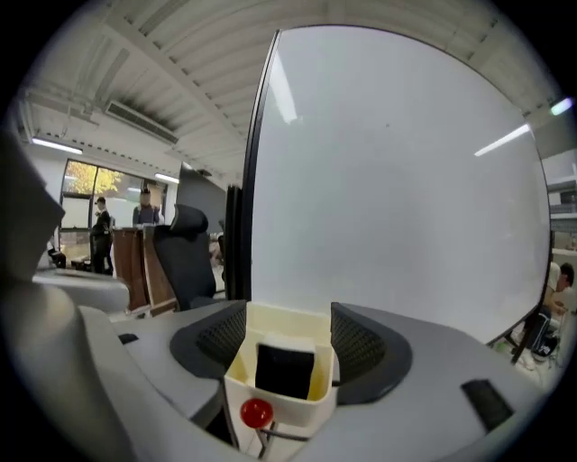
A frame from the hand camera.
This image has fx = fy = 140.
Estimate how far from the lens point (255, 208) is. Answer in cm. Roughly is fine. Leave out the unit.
19
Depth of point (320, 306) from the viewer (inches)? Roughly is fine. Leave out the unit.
7
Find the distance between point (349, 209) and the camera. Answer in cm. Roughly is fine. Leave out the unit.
17
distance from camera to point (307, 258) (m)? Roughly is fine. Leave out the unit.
0.18
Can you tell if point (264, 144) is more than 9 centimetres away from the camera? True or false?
true
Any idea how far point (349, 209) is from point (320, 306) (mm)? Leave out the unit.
135
